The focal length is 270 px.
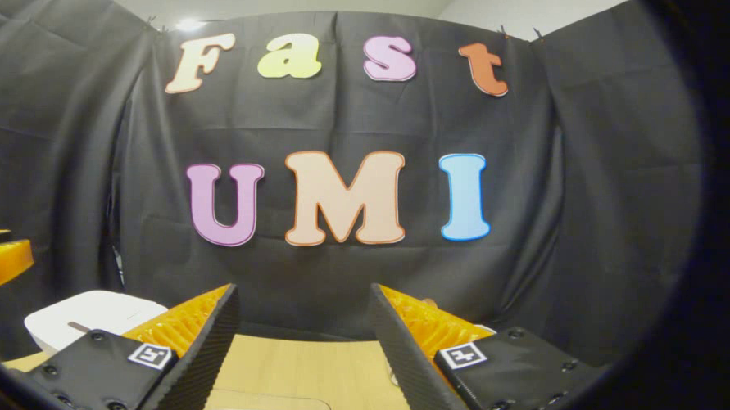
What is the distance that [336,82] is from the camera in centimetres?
82.2

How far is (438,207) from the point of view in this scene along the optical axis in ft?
2.659

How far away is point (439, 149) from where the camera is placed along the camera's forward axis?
0.839 m

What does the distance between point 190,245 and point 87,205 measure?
1.434ft

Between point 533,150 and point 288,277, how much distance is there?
0.997 m

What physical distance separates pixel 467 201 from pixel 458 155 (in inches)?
6.80

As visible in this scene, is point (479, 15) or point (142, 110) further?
point (479, 15)

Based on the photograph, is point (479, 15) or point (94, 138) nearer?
point (94, 138)

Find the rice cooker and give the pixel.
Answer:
[89,316]

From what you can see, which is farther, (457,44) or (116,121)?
(457,44)

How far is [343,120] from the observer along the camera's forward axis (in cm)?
82.0

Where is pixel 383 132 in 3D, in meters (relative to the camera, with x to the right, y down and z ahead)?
(0.068, -0.262, 0.830)

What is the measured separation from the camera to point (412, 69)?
2.868ft

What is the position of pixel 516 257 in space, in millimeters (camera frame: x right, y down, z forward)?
(523, 208, 774)

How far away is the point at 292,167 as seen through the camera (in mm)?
773

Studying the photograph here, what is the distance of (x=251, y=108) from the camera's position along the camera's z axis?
0.756 meters

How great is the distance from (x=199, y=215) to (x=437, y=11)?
3179 mm

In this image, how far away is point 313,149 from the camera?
784mm
